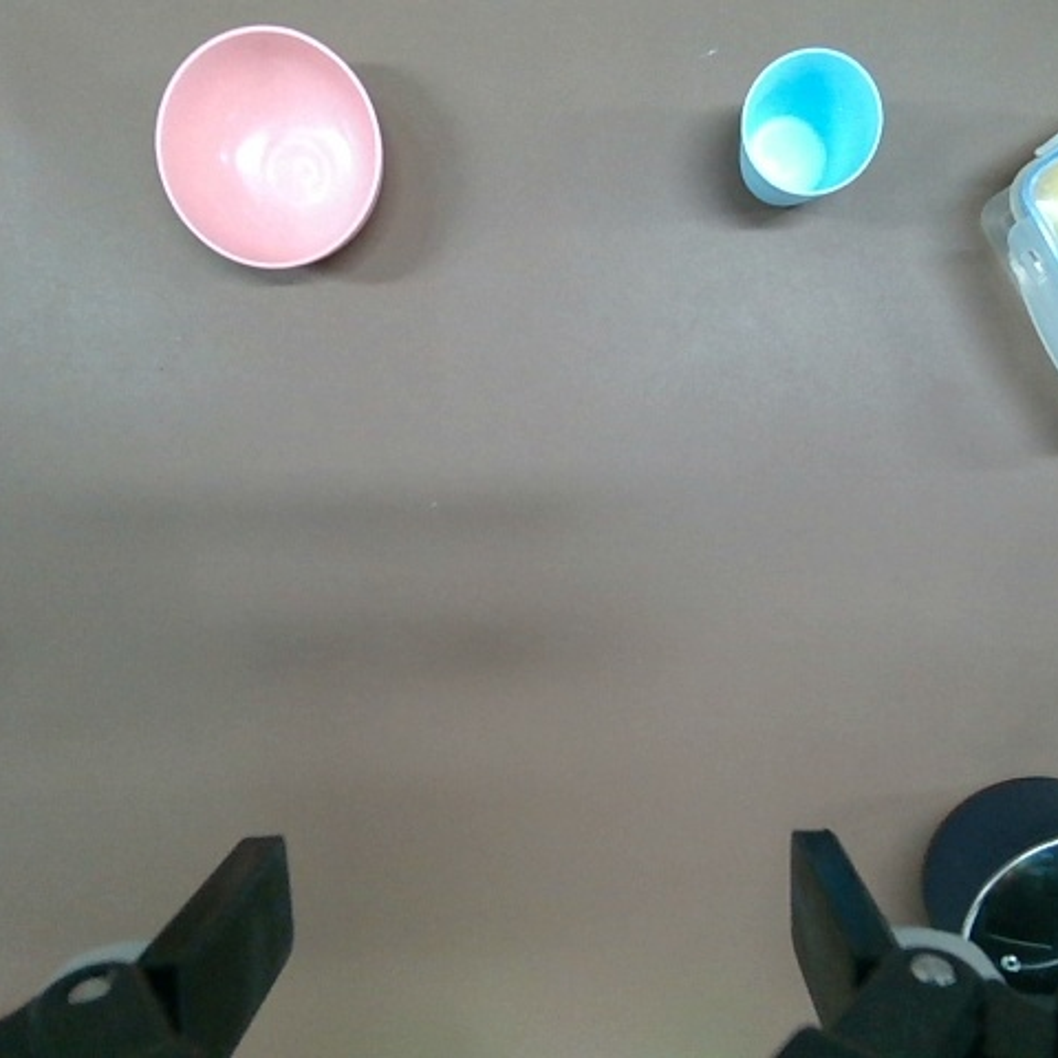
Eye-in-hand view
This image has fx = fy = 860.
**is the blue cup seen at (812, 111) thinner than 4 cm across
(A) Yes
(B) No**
B

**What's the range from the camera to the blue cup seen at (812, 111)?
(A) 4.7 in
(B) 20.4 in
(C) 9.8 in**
B

